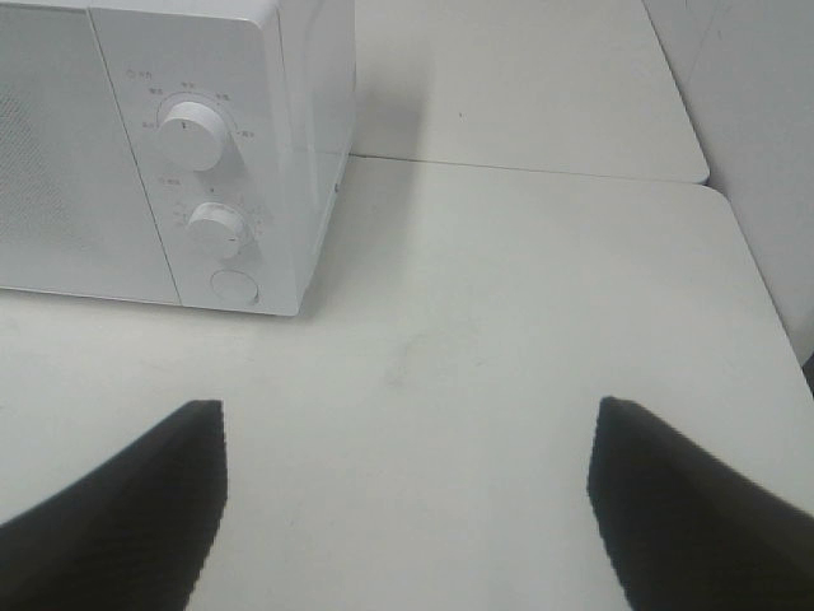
Operator: Picture a shutter sliding up over the image from the bottom. Which gets covered first: the round door button located at (235, 287) or the timer knob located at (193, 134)?
[a] the round door button
[b] the timer knob
Robot: a
Operator: Should someone behind the camera, looking the same way, grab the round door button located at (235, 287) with their right or left hand if they want to reach across their body?
[a] right
[b] left
Robot: a
